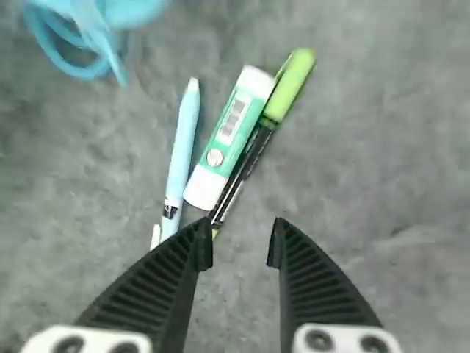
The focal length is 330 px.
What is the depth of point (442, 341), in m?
0.232
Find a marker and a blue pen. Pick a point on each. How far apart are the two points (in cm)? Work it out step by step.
Marker: pixel (255, 150), depth ~ 18.7 cm
Blue pen: pixel (178, 165), depth ~ 18.9 cm
Difference across the image ~ 4.5 cm
Depth difference = 18.9 - 18.7 = 0.2 cm
Straight-line distance = sqrt(difference across the image**2 + depth difference**2) = sqrt(4.5**2 + 0.2**2) = 4.5 cm
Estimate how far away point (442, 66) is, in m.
0.194
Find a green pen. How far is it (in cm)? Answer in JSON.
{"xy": [290, 81], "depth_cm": 18.2}
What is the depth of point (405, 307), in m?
0.224
